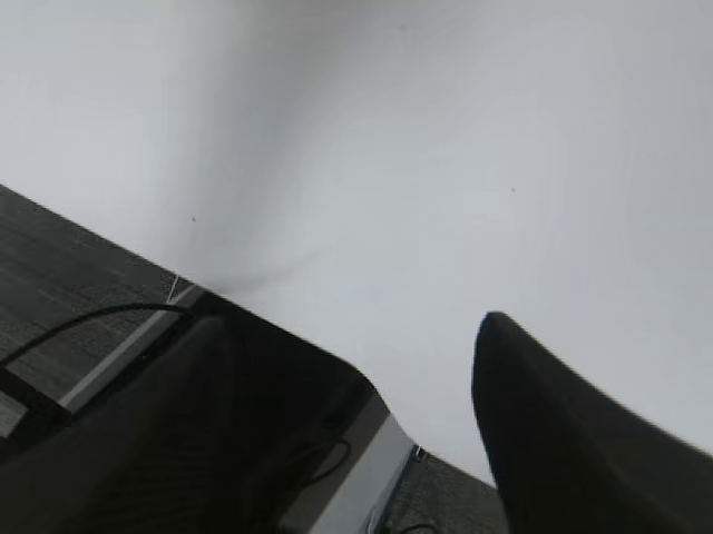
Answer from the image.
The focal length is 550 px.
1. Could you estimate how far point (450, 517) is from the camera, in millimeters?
1082 millimeters
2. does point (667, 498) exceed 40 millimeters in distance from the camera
yes
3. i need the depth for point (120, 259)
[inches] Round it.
47 inches
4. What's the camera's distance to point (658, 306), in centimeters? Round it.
25 centimeters
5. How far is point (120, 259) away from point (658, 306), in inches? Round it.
46 inches
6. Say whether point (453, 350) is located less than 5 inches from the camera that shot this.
no
